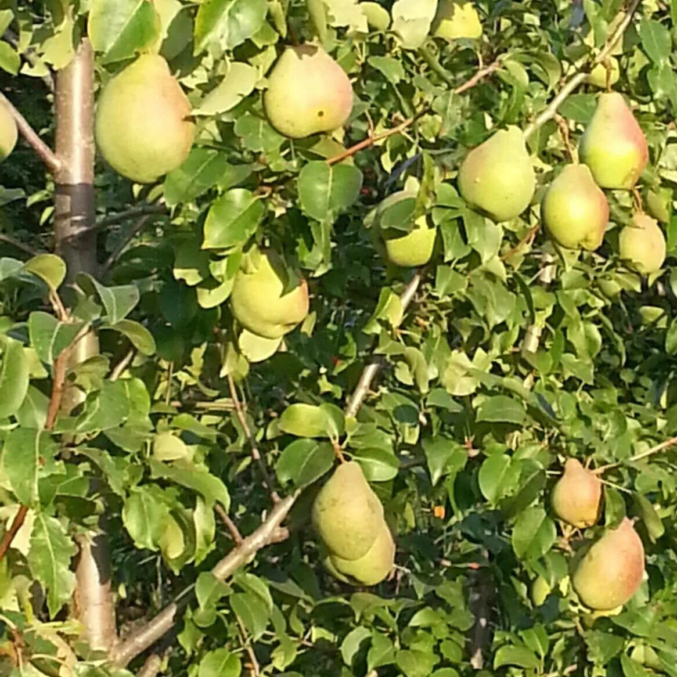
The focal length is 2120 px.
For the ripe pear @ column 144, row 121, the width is 0.07 m.
